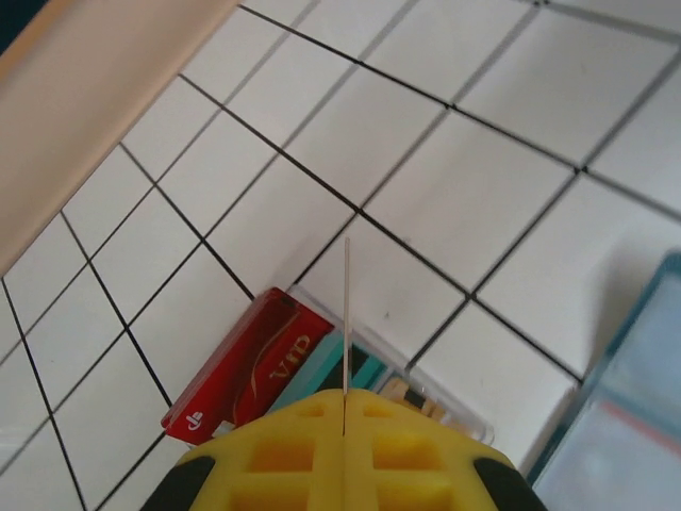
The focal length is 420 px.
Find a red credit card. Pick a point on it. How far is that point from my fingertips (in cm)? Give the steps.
Where the fingertips would meet: pixel (344, 411), depth ~ 9.4 cm
Red credit card: pixel (261, 353), depth ~ 21.8 cm
Forward = object depth - fingertip depth = 21.8 - 9.4 = 12.4 cm
Right of the fingertips ~ -4.1 cm
Down from the fingertips ~ 1.5 cm
Distance = sqrt(forward**2 + right**2 + down**2) = sqrt(12.4**2 + (-4.1)**2 + 1.5**2) = 13.1 cm
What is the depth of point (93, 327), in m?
0.372
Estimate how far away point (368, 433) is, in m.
0.072
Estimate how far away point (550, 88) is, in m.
0.273
